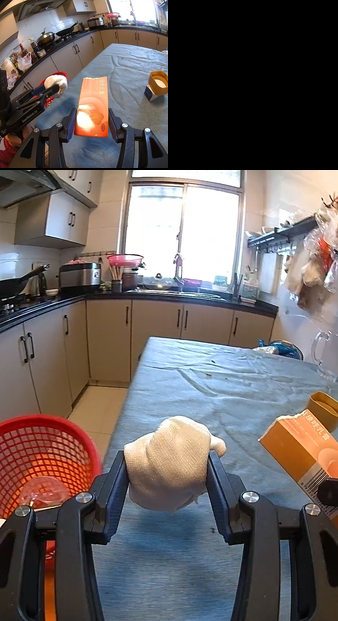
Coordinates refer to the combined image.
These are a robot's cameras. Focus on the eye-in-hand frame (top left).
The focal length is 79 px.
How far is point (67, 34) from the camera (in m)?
1.036
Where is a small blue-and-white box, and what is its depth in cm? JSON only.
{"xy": [150, 94], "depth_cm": 17.0}
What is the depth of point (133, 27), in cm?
89.0
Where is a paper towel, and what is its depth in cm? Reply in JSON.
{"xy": [56, 82], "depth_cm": 17.0}
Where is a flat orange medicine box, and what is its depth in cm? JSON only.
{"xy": [93, 105], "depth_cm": 11.4}
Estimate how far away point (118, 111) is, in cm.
19.0
